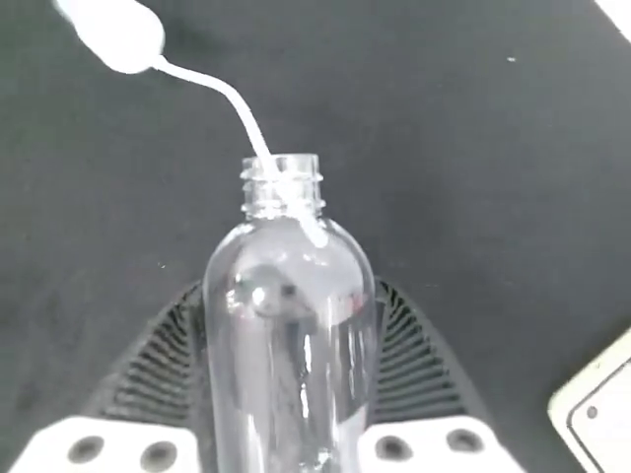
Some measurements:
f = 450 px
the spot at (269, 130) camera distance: 18.0 cm
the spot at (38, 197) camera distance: 17.0 cm
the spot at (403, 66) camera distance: 18.7 cm
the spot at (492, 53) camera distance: 19.1 cm
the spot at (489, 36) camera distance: 19.2 cm
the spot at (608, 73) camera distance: 19.5 cm
